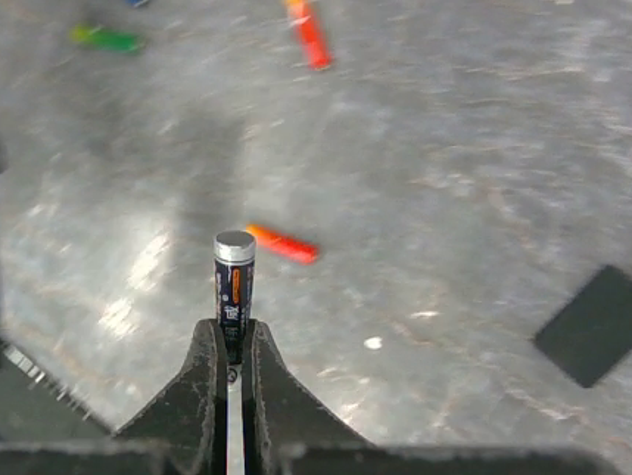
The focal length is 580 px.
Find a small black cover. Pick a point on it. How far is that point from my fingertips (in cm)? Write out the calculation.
Where the fingertips would meet: pixel (234, 331), depth ≈ 14.9 cm
Small black cover: pixel (615, 311), depth ≈ 29.1 cm
Forward = object depth - fingertip depth = 29.1 - 14.9 = 14.2 cm
Right of the fingertips ≈ 19.2 cm
Down from the fingertips ≈ 0.8 cm
Distance = sqrt(forward^2 + right^2 + down^2) = sqrt(14.2^2 + 19.2^2 + 0.8^2) = 23.9 cm
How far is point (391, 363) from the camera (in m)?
0.325
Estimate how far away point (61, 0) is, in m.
0.352
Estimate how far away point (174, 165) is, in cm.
34.5
